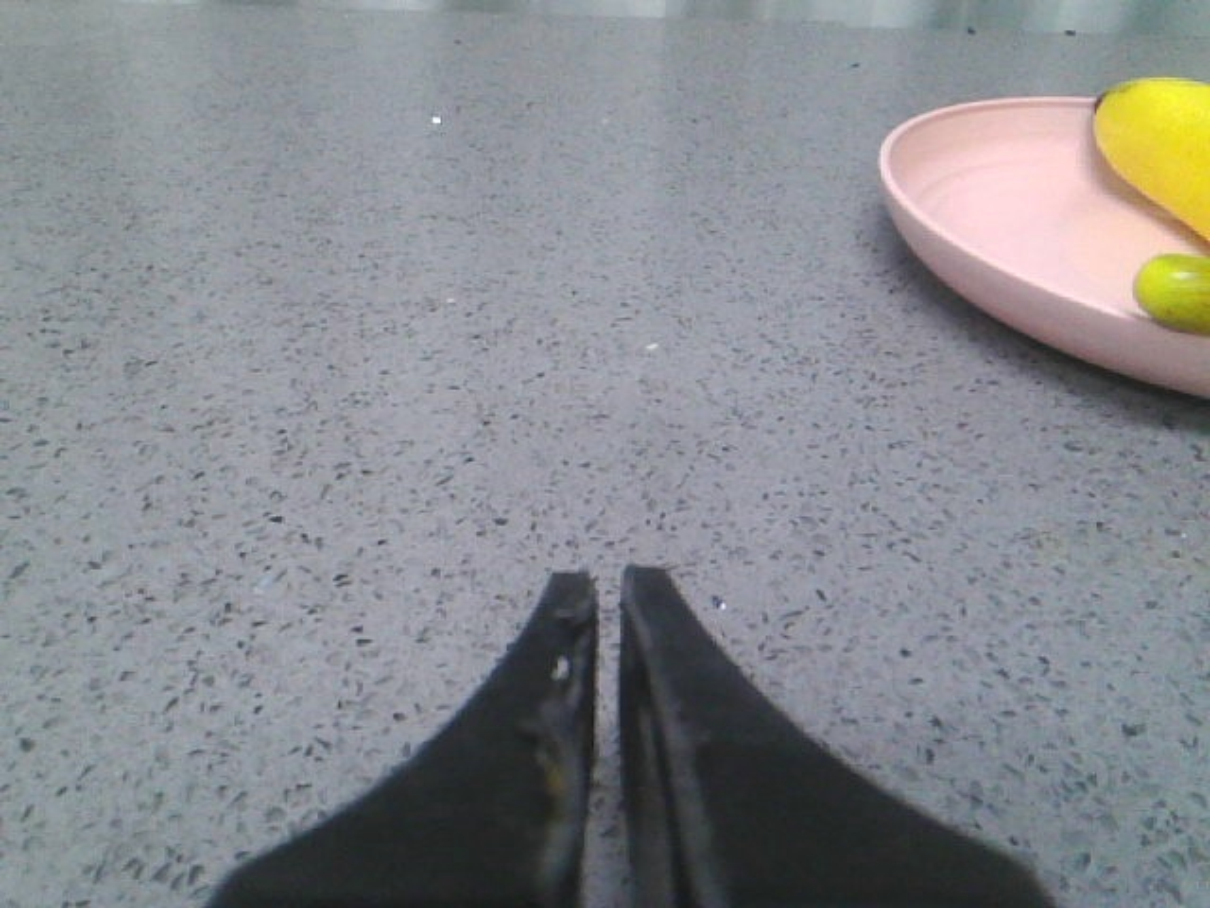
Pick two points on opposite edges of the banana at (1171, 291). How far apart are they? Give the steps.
True size ~ 1.6 cm
Edges: (1171, 254), (1171, 326)
Size in the image = 326 - 254 = 72 px
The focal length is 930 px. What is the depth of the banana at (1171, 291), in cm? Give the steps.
Distance = focal length * true size / size in the image = 930 * 1.6 / 72 = 20.7 cm
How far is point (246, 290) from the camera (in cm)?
27.5
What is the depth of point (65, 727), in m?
0.152
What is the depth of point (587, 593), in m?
0.106
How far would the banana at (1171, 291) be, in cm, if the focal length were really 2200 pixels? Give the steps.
Distance = focal length * true size / size in the image = 2200 * 1.6 / 72 = 48.9 cm
